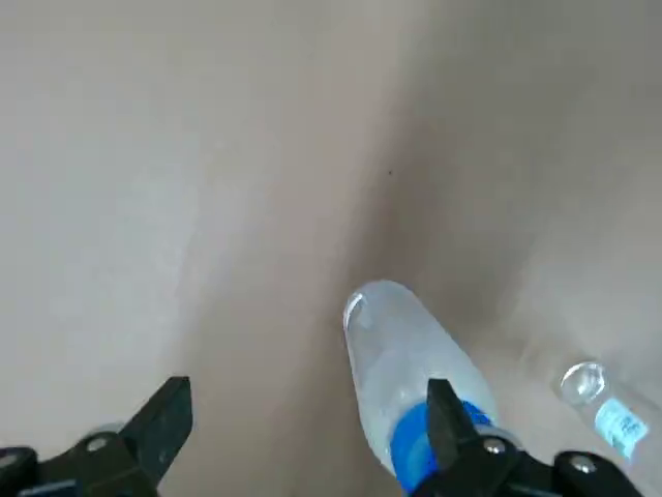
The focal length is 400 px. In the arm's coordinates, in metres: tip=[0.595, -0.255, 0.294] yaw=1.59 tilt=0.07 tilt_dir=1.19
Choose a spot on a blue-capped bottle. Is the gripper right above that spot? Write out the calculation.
Blue-capped bottle: pixel (398, 361)
Going straight down, the gripper lands at: (312, 259)
Error right in the image ≈ 0.051 m
Error up in the image ≈ -0.026 m
Image right, in the arm's axes = (cos(yaw), sin(yaw)) = (cos(1.59), sin(1.59)) = (-0.019, 1.000)
Image up, in the arm's axes = (-sin(yaw), cos(yaw)) = (-1.000, -0.019)
Move = error right * image right + error up * image up = 0.051 * (-0.019, 1.000) + (-0.026) * (-1.000, -0.019) = (0.025, 0.051) m
Target = tip + move = (0.595, -0.255) + (0.025, 0.051) = (0.620, -0.204) m
Distance to move = sqrt(0.025^2 + 0.051^2) = 0.057 m
Lined up (within 0.02 m)? 0.057 >= 0.02, so no
